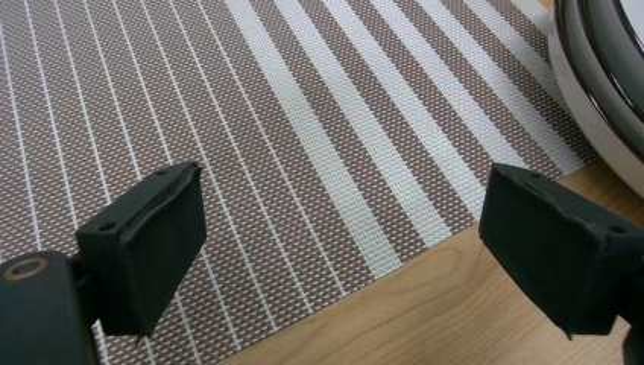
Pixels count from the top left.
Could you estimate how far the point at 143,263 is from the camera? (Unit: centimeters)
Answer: 6.5 cm
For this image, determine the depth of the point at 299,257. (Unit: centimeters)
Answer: 11.6 cm
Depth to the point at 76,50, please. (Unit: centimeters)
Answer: 14.9 cm
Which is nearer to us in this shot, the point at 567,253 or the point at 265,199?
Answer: the point at 567,253
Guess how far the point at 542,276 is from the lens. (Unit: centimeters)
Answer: 7.3 cm
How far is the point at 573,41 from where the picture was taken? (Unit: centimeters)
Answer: 11.2 cm
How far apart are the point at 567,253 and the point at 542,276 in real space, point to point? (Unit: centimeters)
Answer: 0.9 cm
